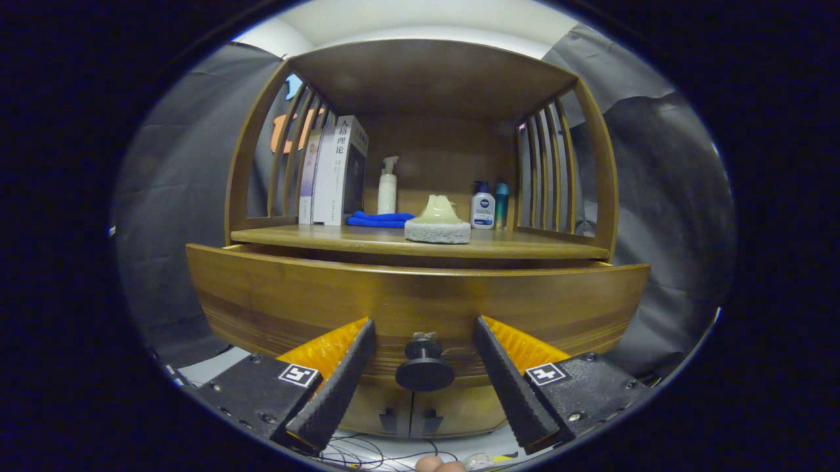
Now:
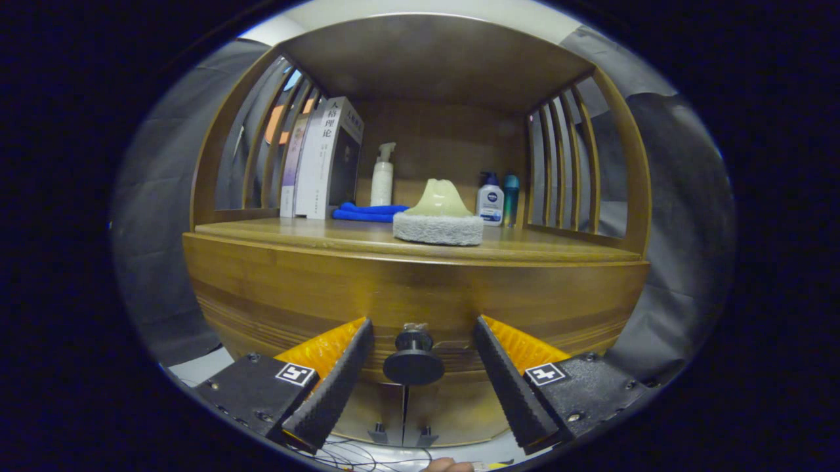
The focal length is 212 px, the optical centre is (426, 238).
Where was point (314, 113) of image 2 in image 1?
[325, 130]
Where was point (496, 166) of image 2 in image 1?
[488, 175]
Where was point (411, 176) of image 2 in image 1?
[412, 186]
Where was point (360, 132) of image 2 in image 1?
[366, 146]
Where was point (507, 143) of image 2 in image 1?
[498, 154]
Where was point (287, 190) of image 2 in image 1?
[305, 200]
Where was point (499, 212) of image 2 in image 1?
[490, 217]
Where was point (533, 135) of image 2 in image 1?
[522, 145]
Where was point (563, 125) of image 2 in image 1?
[546, 135]
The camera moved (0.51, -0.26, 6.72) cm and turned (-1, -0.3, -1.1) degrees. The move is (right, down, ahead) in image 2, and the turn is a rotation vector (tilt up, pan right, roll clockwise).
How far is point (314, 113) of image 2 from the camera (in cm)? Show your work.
In image 1: (325, 130)
Lens distortion: too large to triangulate
Estimated depth ≈ 29.4 cm
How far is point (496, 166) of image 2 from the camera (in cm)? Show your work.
In image 1: (488, 175)
Lens distortion: too large to triangulate
Estimated depth ≈ 48.6 cm
